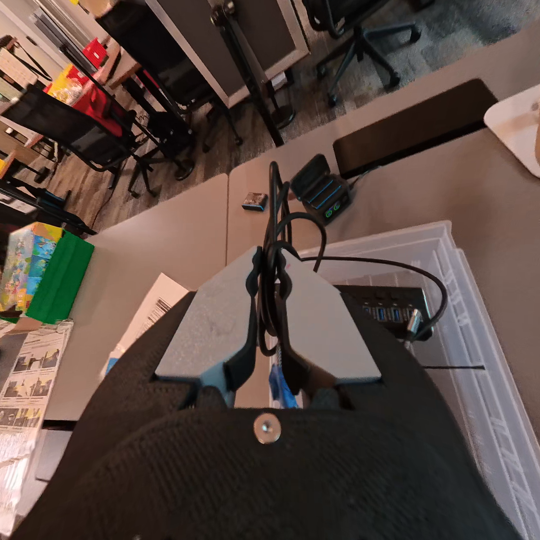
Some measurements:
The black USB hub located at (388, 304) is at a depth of 262 mm.
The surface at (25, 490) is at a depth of 521 mm.
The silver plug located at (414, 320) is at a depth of 242 mm.
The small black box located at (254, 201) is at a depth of 513 mm.
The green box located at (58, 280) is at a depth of 699 mm.
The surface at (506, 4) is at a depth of 1307 mm.
